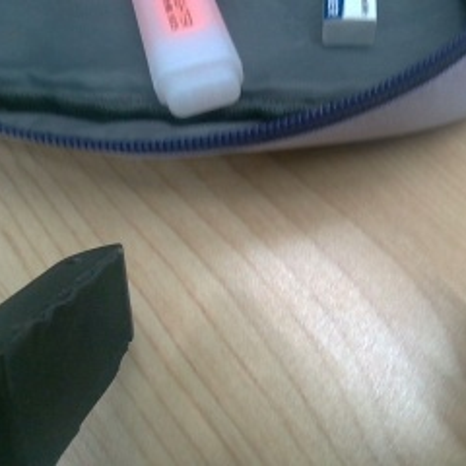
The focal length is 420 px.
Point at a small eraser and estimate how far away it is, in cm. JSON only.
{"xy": [340, 30], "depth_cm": 14.2}
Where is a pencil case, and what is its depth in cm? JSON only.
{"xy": [20, 70], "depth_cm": 13.7}
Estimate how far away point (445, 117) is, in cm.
13.0
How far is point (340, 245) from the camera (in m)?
0.123
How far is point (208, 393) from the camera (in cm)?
10.5
